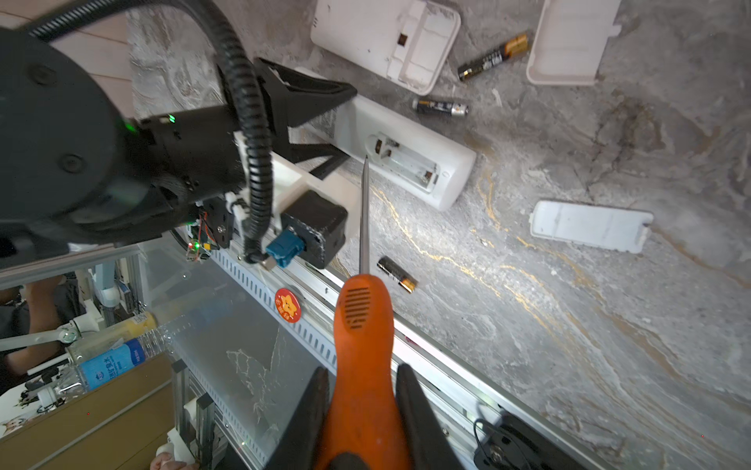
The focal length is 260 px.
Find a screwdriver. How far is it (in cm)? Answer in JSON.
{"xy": [363, 429], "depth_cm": 6.6}
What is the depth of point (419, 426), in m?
0.066
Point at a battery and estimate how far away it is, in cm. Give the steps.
Position in the image: (387, 265)
Edge pixels: (380, 259), (415, 288)
Size in pixels = sqrt((415 - 380)^2 + (288 - 259)^2) = 45 px
Actual size: about 4.5 cm
Depth = focal length * actual size / size in pixels = 260 * 4.5 / 45 = 26.0 cm
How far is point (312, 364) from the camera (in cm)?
37.8
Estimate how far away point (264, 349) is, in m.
0.443
